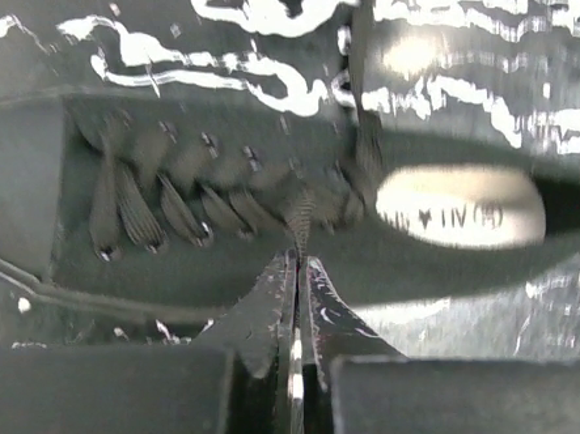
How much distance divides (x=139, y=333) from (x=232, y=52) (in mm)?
132

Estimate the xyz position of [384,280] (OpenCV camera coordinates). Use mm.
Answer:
(35, 23, 189)

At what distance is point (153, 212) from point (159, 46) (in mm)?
96

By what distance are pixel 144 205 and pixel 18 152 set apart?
0.049 metres

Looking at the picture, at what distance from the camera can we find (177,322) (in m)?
0.217

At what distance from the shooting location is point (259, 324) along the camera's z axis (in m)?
0.093

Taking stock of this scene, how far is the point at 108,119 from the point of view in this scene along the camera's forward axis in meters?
0.179

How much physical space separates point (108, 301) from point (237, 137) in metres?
0.077

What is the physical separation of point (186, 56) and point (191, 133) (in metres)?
0.070

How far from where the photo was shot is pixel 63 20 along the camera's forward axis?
231 millimetres

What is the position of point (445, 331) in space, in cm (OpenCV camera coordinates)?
(7.1, 5.2, 23.0)

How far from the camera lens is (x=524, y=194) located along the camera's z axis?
21.6 centimetres

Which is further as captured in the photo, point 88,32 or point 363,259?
point 88,32

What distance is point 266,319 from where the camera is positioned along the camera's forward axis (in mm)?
95

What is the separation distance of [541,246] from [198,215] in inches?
4.68

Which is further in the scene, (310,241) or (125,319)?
(125,319)

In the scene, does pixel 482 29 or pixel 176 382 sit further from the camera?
pixel 482 29

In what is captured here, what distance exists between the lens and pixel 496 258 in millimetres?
178

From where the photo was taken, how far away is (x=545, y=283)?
0.238m

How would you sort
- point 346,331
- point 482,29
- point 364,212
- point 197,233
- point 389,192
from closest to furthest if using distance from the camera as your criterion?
point 346,331 → point 364,212 → point 197,233 → point 389,192 → point 482,29

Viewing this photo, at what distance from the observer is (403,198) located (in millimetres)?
215

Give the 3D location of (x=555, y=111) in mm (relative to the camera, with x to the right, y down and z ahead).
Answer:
(134, -53, 251)

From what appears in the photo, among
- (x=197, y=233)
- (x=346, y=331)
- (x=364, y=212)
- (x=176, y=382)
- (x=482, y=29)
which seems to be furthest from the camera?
(x=482, y=29)
